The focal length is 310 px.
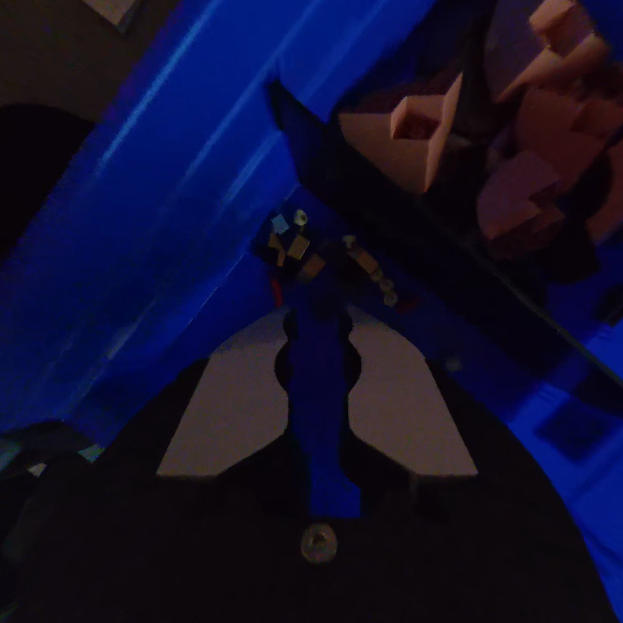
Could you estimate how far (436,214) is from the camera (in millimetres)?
152

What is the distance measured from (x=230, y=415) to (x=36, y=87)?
22.4 centimetres

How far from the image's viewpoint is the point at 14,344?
8.4 centimetres

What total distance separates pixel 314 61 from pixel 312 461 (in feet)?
0.616

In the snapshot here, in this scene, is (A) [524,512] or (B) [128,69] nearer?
(A) [524,512]

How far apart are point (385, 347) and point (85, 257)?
88mm

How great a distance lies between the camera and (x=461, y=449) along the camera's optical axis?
65 mm

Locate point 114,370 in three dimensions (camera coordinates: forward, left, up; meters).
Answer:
(0.139, 0.087, -0.027)

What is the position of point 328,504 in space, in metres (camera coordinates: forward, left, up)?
(0.179, -0.011, -0.118)

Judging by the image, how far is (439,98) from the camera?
130mm

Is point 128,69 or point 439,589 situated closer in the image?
point 439,589

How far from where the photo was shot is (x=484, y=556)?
0.044m

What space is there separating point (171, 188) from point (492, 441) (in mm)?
107

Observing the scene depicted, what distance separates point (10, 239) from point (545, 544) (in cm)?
24.7

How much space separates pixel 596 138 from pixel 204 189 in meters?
0.162

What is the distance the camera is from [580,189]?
0.158 metres

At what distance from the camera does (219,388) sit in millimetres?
83

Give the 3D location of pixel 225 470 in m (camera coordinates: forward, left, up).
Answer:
(0.062, 0.017, -0.033)

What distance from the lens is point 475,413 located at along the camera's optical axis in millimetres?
74

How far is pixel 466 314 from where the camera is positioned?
158mm
